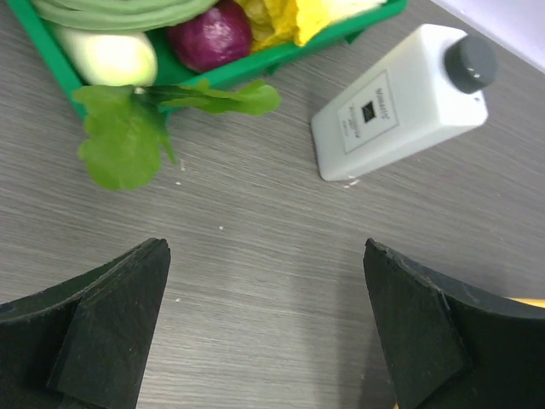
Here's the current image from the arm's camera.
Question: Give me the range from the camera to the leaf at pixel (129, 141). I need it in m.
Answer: The camera is 0.204 metres from the leaf at pixel (129, 141).

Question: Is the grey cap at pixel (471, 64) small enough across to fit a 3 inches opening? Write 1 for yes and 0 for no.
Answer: 1

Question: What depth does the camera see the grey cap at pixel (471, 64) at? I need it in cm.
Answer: Maybe 20.7 centimetres.

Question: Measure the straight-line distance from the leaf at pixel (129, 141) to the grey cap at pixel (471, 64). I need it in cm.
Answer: Around 21.8 centimetres.

